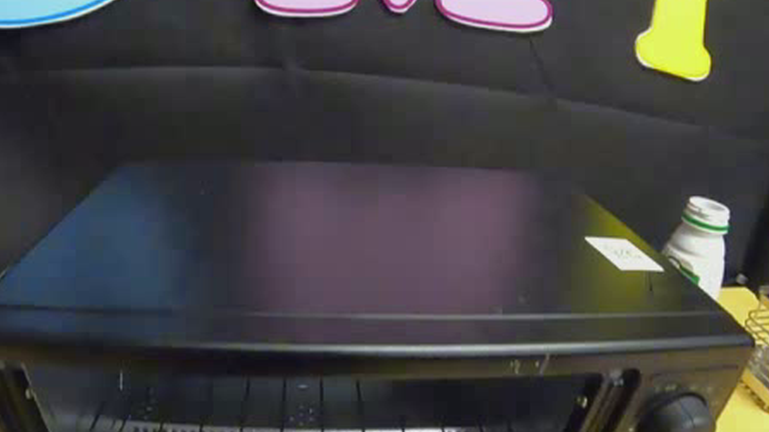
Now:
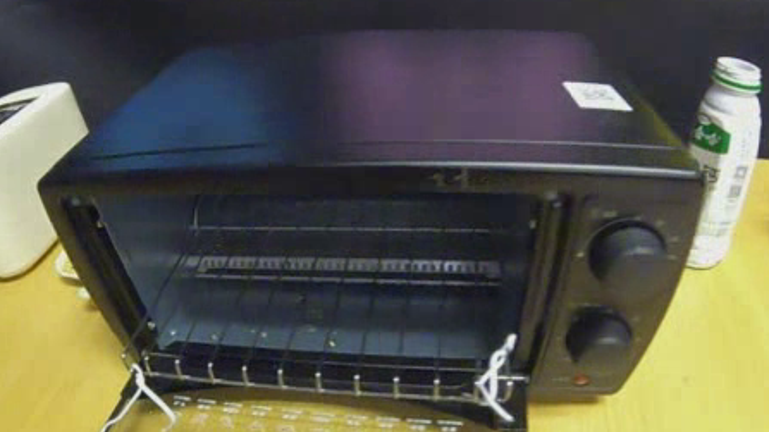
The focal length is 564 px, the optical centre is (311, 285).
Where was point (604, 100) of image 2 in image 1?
[634, 259]
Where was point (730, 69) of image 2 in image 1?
[701, 210]
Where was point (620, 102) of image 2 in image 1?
[647, 260]
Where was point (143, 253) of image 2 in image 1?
[64, 415]
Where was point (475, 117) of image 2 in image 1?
[523, 280]
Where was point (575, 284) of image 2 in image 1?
out of view
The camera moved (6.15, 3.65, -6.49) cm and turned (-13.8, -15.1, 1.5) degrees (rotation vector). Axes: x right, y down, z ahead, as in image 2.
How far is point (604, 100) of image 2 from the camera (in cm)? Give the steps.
In image 1: (634, 259)
Lens distortion: too large to triangulate
Estimated depth ≈ 25.2 cm
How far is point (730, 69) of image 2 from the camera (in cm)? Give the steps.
In image 1: (701, 210)
Lens distortion: too large to triangulate
Estimated depth ≈ 30.9 cm
